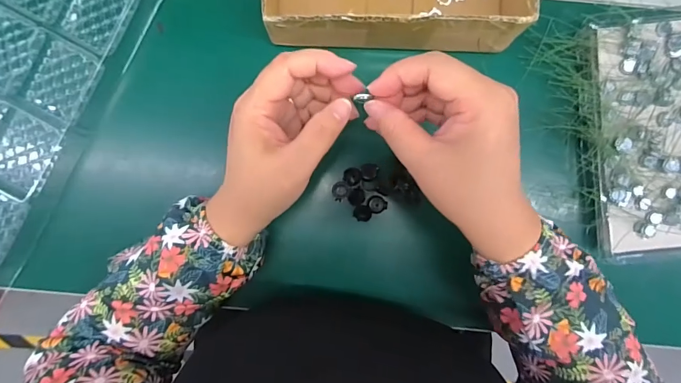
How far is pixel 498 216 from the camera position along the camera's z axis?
22.2 cm

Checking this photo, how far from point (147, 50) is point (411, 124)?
0.861 ft

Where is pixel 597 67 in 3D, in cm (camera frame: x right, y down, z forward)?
(21.7, -10.5, 32.7)

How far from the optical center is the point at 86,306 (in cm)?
28.6

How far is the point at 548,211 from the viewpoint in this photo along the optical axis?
353mm

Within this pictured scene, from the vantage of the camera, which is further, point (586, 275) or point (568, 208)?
point (568, 208)

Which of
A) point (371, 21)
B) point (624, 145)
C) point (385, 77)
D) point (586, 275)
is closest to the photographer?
point (385, 77)

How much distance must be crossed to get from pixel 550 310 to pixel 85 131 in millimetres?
397

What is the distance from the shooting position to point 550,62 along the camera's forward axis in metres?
0.332

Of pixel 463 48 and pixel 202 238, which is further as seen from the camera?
pixel 463 48

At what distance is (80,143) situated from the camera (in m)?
0.346

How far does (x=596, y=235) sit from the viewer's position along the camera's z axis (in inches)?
13.31

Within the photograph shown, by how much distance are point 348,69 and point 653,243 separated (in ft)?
0.984

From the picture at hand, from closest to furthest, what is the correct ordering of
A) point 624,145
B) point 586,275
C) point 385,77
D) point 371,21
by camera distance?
point 385,77
point 586,275
point 371,21
point 624,145

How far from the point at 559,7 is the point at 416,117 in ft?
0.640

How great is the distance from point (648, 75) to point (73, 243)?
528 mm

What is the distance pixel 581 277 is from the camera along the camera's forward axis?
0.249 meters

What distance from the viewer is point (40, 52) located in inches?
13.49

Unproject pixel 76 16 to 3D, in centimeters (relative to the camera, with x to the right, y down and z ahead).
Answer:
(-23.5, -15.5, 34.3)

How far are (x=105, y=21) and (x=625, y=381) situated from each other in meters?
0.495

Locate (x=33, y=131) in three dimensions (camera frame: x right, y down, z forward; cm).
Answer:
(-27.4, -5.4, 34.5)

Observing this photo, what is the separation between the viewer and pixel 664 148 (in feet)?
1.057
